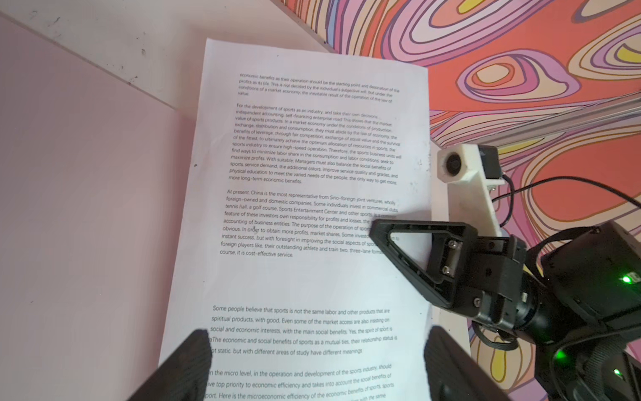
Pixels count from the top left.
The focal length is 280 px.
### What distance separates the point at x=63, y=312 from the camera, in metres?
0.182

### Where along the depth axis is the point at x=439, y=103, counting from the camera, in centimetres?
66.6

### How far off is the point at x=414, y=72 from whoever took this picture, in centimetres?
25.7

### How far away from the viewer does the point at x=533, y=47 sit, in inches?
20.3

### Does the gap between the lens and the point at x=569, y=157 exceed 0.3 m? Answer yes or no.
Yes

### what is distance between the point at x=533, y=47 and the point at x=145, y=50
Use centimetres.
62.8

